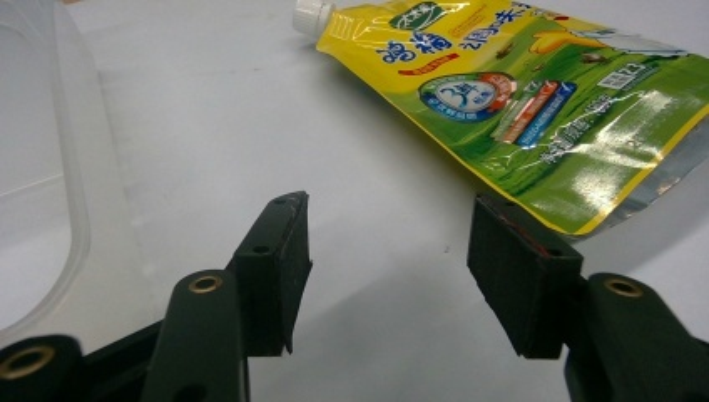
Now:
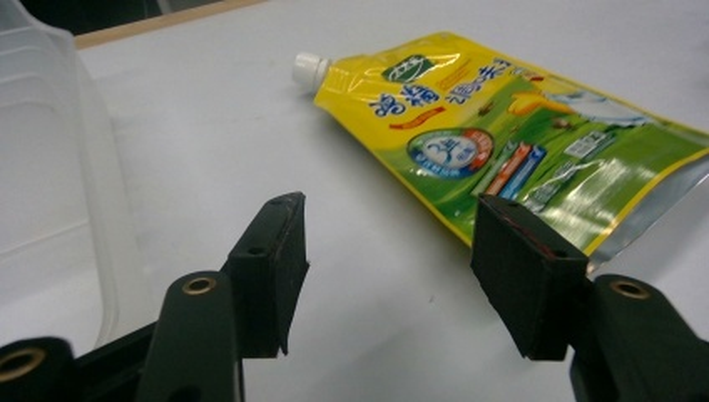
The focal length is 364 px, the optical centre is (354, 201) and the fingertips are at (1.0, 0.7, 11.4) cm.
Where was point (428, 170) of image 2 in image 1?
[443, 113]
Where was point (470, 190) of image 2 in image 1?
[489, 132]
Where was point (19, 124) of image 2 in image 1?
out of view
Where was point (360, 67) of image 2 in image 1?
[366, 15]
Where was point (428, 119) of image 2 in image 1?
[441, 65]
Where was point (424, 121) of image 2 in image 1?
[436, 68]
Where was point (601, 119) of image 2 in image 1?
[638, 51]
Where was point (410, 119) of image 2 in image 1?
[421, 66]
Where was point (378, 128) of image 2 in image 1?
[387, 73]
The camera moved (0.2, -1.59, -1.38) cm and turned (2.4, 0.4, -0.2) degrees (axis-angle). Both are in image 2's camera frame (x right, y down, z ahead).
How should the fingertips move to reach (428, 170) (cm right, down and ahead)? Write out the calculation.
Same point in image 1: (443, 113)
Lens distortion: small
Corrected for the turn = (443, 113) rotated by (-2.4, -0.4, 0.2) degrees = (440, 129)
Parallax in y = 129 - 170 = -41 px
Pixels from centre = 129 - 201 = -72 px
Depth = (focal length * move down - pixels from centre * move ahead) / parallax = (364 * (-1.59) - (-72) * (-1.38)) / (-41) = (-578.76 - 99.36) / (-41) = -678.12 / (-41) = 16.5 cm
Right of the camera = (x - centre x) * depth / focal length = (428 - 354) * 16.5 / 364 = 3.4 cm
Down from the camera = (y - centre y) * depth / focal length = (170 - 201) * 16.5 / 364 = -1.4 cm
Offset = (right, down, depth) - fingertips = (3.4, -1.4, 16.5) - (1.0, 0.7, 11.4) = (2.4, -2.1, 5.1) cm
Between the fingers? no
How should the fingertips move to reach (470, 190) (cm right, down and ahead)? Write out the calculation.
Same point in image 1: (489, 132)
Lens distortion: small
Corrected for the turn = (489, 132) rotated by (-2.4, -0.4, 0.2) degrees = (485, 148)
Parallax in y = 148 - 190 = -42 px
Pixels from centre = 148 - 201 = -53 px
Depth = (focal length * move down - pixels from centre * move ahead) / parallax = (364 * (-1.59) - (-53) * (-1.38)) / (-42) = (-578.76 - 73.14) / (-42) = -651.9 / (-42) = 15.5 cm
Right of the camera = (x - centre x) * depth / focal length = (470 - 354) * 15.5 / 364 = 4.9 cm
Down from the camera = (y - centre y) * depth / focal length = (190 - 201) * 15.5 / 364 = -0.5 cm
Offset = (right, down, depth) - fingertips = (4.9, -0.5, 15.5) - (1.0, 0.7, 11.4) = (3.9, -1.2, 4.1) cm
Between the fingers? no
